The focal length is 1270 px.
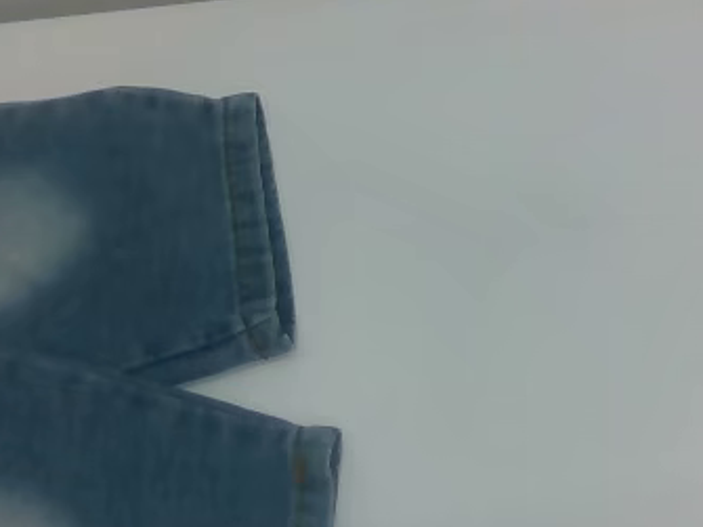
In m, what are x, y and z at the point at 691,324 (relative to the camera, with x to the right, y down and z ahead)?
(0.146, 0.026, 0.552)

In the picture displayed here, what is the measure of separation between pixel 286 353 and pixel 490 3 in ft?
0.88

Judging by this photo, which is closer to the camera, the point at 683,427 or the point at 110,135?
the point at 683,427

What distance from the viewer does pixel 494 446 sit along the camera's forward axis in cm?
51.6

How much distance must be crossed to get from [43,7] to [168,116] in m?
0.21

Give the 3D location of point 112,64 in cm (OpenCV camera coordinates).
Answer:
(-13.3, -11.0, 72.0)

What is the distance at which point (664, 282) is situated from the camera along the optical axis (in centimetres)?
57.0

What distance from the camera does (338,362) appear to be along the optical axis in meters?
0.55

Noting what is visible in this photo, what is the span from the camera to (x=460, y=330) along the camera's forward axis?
560 mm

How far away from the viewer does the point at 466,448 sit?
516 mm

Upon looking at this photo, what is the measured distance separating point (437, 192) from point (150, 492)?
211 millimetres

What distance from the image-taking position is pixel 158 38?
0.73 m

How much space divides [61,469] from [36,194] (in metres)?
0.18

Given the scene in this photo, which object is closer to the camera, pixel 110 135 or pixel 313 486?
pixel 313 486

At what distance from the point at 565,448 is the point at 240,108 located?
265 millimetres

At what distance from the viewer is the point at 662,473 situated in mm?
501

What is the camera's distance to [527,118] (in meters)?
0.66

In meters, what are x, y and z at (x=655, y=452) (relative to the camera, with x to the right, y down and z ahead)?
(0.122, 0.076, 0.508)

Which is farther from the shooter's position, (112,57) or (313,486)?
(112,57)

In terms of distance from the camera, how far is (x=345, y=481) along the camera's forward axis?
0.51 m

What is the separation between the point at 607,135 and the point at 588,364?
0.483 feet
